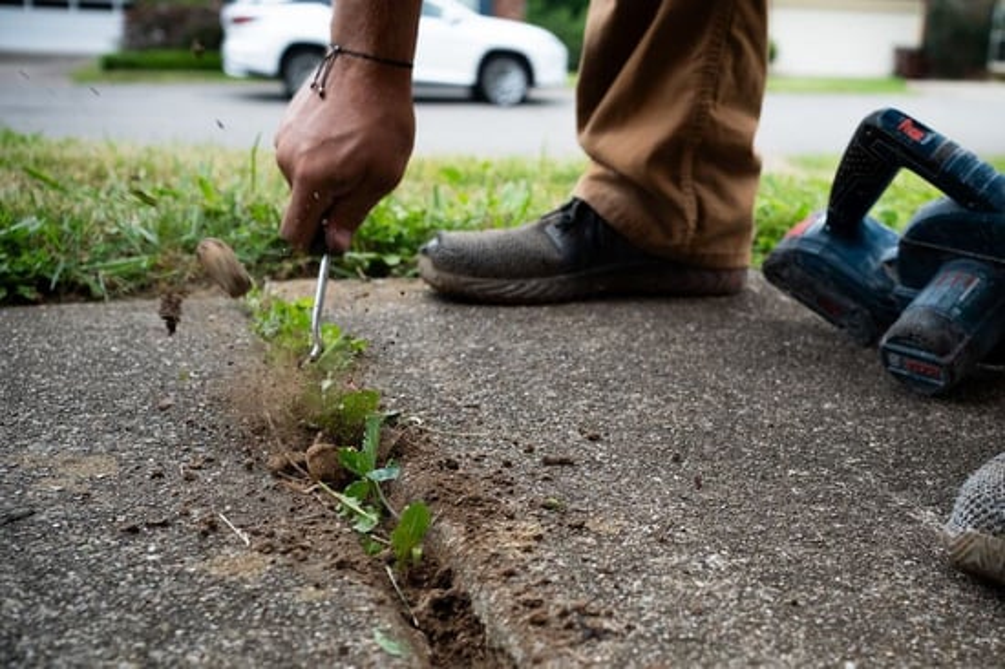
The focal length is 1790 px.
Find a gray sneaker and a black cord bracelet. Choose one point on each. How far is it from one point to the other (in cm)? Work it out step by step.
Gray sneaker: pixel (561, 262), depth ~ 161.3 cm
Black cord bracelet: pixel (349, 53), depth ~ 127.2 cm
Gap across the image ~ 21.0 cm
Depth gap = 161.3 - 127.2 = 34.1 cm
Distance = sqrt(gap across the image**2 + depth gap**2) = sqrt(21.0**2 + 34.1**2) = 40.0 cm
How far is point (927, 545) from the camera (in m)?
1.122
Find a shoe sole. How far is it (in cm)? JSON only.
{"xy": [587, 286], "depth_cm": 162.1}
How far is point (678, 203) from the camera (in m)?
1.595
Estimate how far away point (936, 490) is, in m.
1.203
